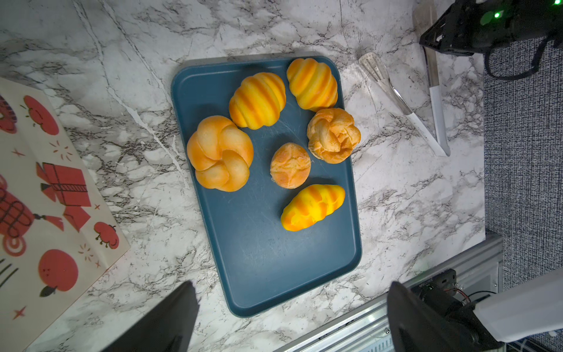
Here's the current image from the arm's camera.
**The bread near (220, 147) doesn't move. Which way, right or left, does the round bun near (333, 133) need to travel in the image to reach it?
A. left
B. right**
A

**Estimate the width of the round bun: is it above 20cm?
A. Yes
B. No**
B

**If you start at the blue tray near (272, 263) and move toward the round bun in the picture, do you go down or up?
A. up
B. down**
A

**The blue tray near (272, 263) stays where it is. Does the bread need to move up or down in the image to get there?
A. down
B. up**
A

